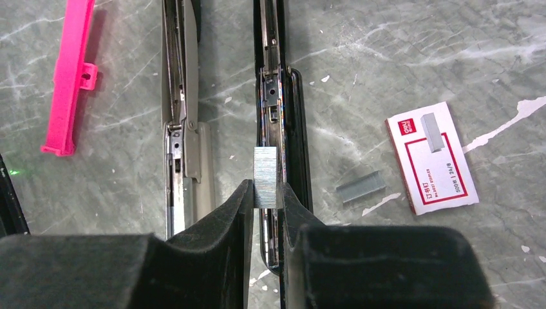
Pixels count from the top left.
[request] What distance separates the spot at pixel 63,90 from the camera, in cm? Roughly is fine.
[reply] 26 cm
[request] What distance separates the spot at pixel 176,237 from the camera, in cm? Roughly is fine.
[reply] 8 cm
[request] What distance separates the spot at pixel 44,253 from the camera, in cm? Roughly is fine.
[reply] 3 cm
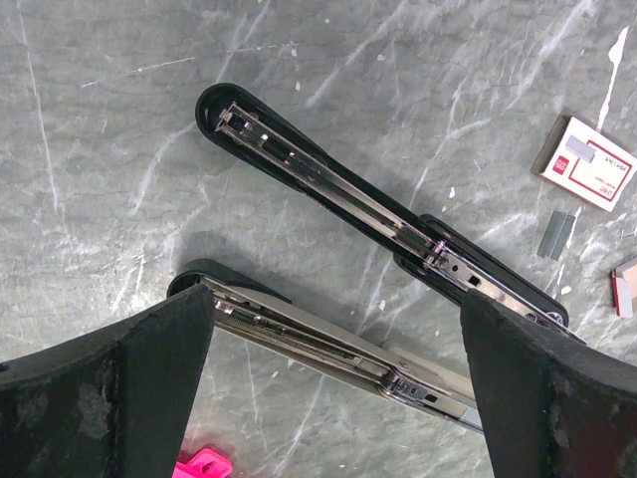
[request] What distance separates the spot at pixel 156,131 from the camera, in cm? Roughly is fine.
[reply] 21 cm
[request] What distance separates the spot at pixel 4,101 from the camera, in cm? Roughly is fine.
[reply] 20 cm
[request] What distance separates the spot at pixel 565,59 from the camera, in cm? Roughly is fine.
[reply] 24 cm
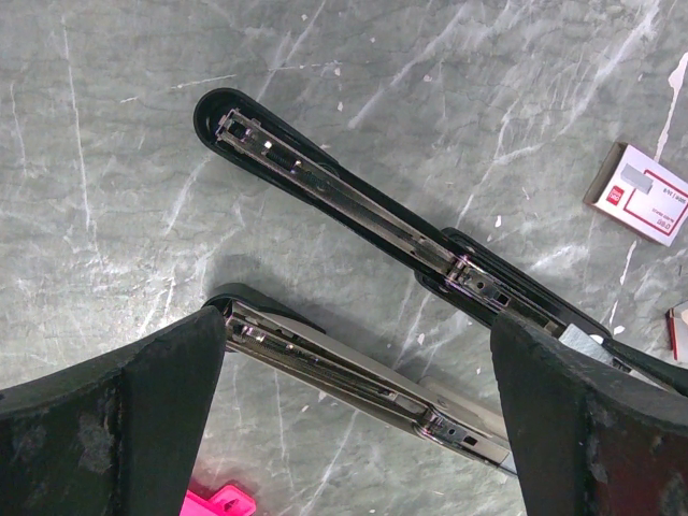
[request] What distance separates the spot at pixel 658,203 from the camera, in cm? Roughly is fine.
[reply] 27 cm
[request] What distance separates the spot at pixel 329,126 from the camera, in cm? Roughly is fine.
[reply] 23 cm
[request] What distance separates the spot at pixel 518,436 from the camera, in cm? Roughly is fine.
[reply] 12 cm
